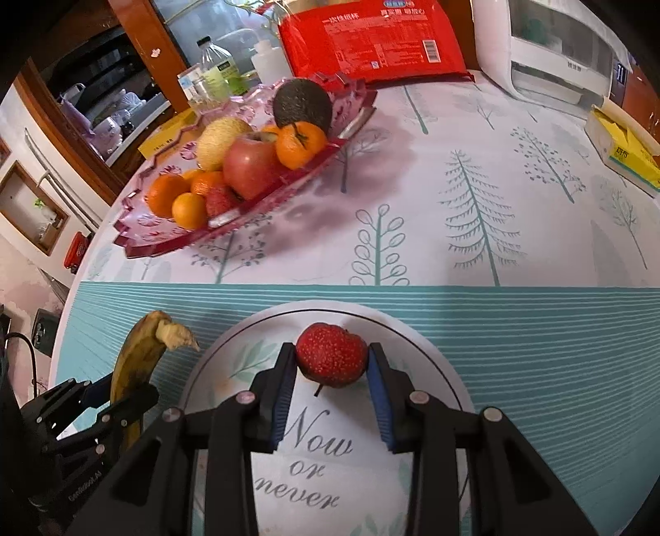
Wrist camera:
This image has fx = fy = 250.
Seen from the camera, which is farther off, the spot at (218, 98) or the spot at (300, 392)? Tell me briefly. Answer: Probably the spot at (218, 98).
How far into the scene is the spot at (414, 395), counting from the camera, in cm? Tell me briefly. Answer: I'd estimate 8.0 cm.
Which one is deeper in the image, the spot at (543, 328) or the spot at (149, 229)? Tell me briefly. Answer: That's the spot at (149, 229).
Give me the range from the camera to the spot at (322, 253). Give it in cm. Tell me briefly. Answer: Approximately 18.1 cm.
